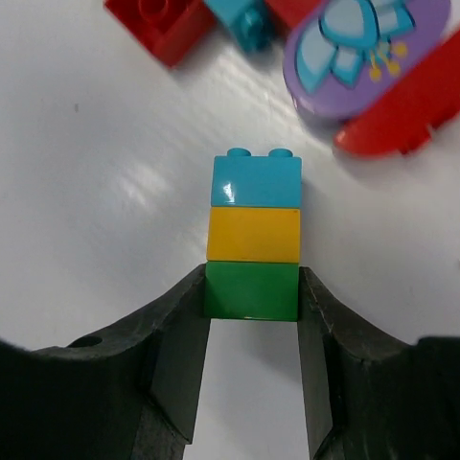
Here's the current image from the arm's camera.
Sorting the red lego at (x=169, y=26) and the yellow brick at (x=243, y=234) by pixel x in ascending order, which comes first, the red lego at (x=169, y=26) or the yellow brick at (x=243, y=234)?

the red lego

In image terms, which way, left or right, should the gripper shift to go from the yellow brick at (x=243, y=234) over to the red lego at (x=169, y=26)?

left

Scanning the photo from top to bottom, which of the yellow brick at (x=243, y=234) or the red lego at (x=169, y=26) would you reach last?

the yellow brick

